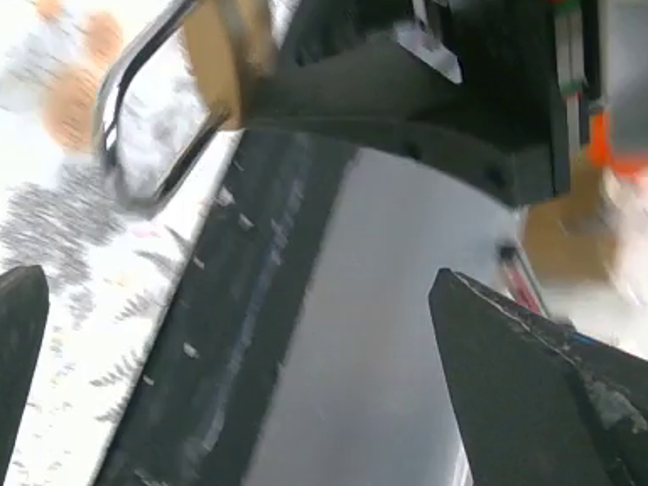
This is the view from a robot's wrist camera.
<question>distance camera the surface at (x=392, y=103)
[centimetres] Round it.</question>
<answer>The surface at (x=392, y=103) sits about 21 cm away.</answer>
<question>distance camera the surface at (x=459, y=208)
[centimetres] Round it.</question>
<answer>The surface at (x=459, y=208) sits about 77 cm away.</answer>
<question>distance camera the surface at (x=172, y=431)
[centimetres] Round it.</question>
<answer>The surface at (x=172, y=431) sits about 39 cm away.</answer>
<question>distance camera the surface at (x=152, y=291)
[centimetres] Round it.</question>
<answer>The surface at (x=152, y=291) sits about 37 cm away.</answer>
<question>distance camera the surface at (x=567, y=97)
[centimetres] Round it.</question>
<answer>The surface at (x=567, y=97) sits about 18 cm away.</answer>
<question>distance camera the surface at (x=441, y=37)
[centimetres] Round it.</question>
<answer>The surface at (x=441, y=37) sits about 22 cm away.</answer>
